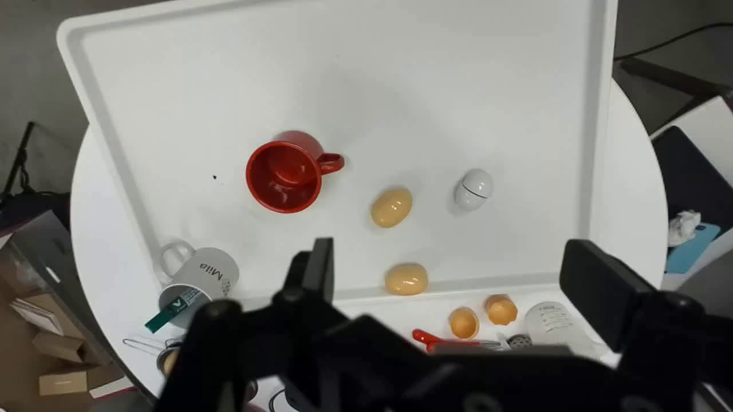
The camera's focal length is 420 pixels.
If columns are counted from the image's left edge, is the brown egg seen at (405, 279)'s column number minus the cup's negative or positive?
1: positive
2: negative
1: positive
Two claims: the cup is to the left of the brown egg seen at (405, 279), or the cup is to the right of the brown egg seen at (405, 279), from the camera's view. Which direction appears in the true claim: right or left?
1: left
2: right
1: left
